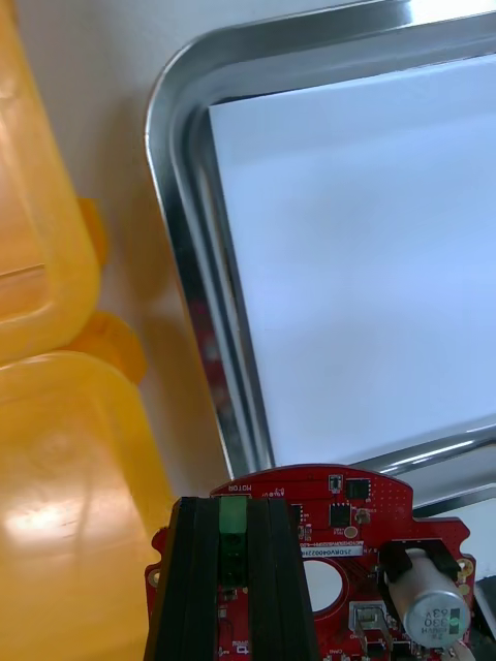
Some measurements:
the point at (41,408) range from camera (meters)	0.145
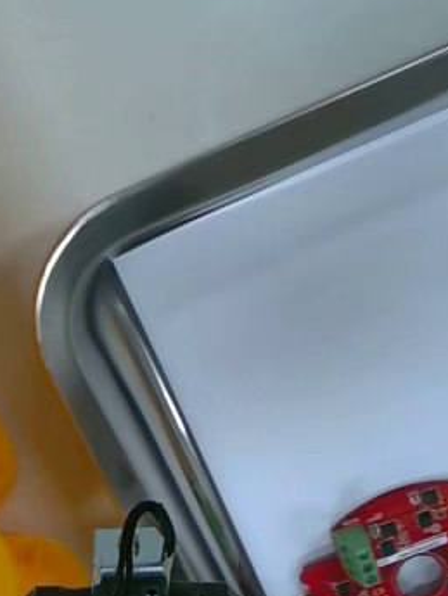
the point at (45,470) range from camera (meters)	0.232
